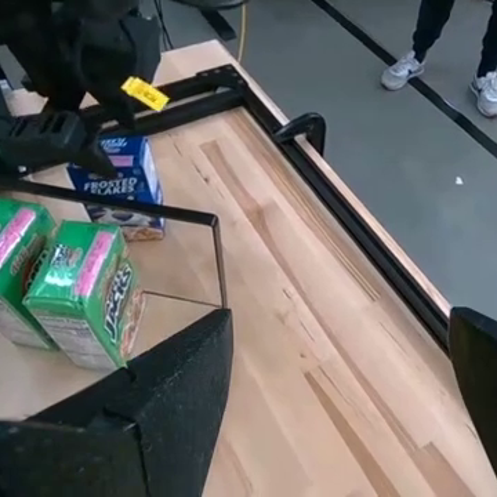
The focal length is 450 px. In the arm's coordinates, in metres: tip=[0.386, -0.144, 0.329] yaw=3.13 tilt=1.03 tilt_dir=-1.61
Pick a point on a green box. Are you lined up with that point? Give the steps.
Green box: pixel (82, 297)
Spot straight below the gripper: below the picture
Error right in the picture ≈ -0.150 m
Error up in the picture ≈ 0.104 m
Picture right, in the arm's axes = (cos(yaw), sin(yaw)) = (cos(3.13), sin(3.13)) = (-1.000, 0.012)
Picture up, in the arm's axes = (-sin(yaw), cos(yaw)) = (-0.012, -1.000)
Move = error right * picture right + error up * picture up = -0.150 * (-1.000, 0.012) + 0.104 * (-0.012, -1.000) = (0.149, -0.106) m
Target = tip + move = (0.386, -0.144) + (0.149, -0.106) = (0.535, -0.250) m
Distance to move = sqrt(0.149^2 + (-0.106)^2) = 0.183 m
Lined up (within 0.02 m)? 0.183 >= 0.02, so no
